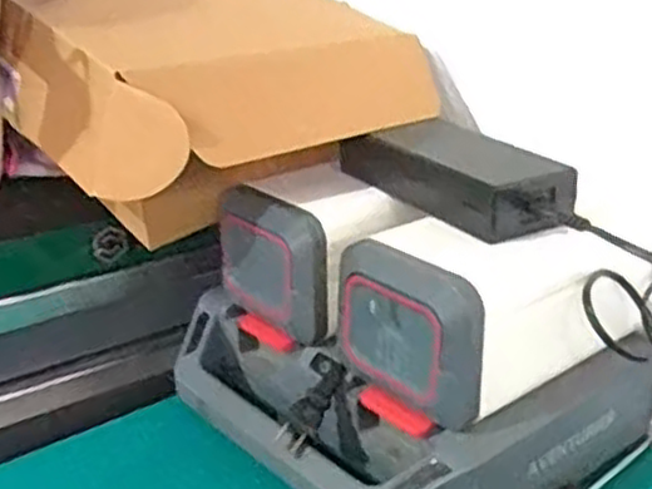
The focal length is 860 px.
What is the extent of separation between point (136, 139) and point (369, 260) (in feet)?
0.549

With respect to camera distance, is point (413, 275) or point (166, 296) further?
point (166, 296)

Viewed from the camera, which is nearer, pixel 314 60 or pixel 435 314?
pixel 435 314

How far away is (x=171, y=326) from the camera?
74.6cm

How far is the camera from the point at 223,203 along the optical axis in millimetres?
604

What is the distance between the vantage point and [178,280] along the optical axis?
2.398 ft

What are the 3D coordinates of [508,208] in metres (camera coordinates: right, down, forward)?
(0.109, -0.021, 0.512)

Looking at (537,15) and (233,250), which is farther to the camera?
(537,15)

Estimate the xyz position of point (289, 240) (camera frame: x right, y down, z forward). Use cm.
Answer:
(-2.5, -0.3, 58.2)

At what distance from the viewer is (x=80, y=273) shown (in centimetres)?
68.0

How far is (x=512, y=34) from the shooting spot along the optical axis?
5.832ft

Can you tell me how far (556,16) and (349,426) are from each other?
1.299 metres

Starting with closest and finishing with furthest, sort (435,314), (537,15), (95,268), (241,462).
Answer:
(435,314) → (241,462) → (95,268) → (537,15)

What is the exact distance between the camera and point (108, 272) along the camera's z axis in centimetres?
69.1

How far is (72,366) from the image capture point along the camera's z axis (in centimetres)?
70.7

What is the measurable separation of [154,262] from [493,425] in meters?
0.335

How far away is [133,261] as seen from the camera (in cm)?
69.7

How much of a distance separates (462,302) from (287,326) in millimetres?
167

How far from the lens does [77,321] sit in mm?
695

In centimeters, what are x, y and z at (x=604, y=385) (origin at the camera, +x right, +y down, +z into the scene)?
(17.7, 9.0, 53.8)

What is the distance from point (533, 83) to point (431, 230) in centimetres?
122.6

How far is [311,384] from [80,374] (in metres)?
0.248

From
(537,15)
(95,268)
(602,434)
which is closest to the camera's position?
(602,434)
